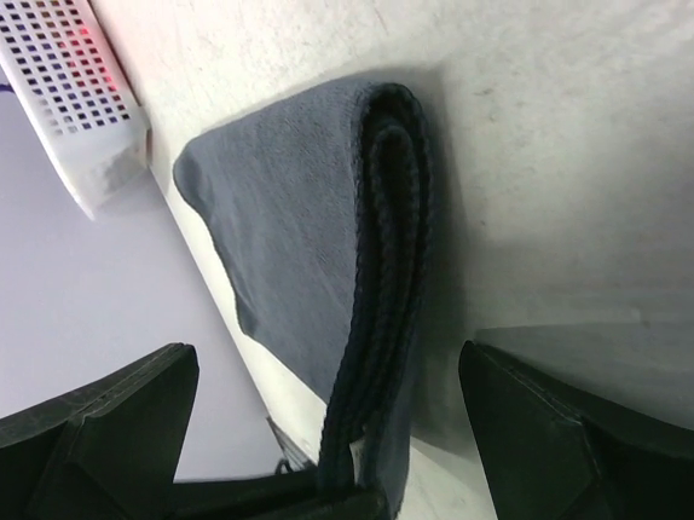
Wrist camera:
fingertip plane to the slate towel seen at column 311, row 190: 6 cm
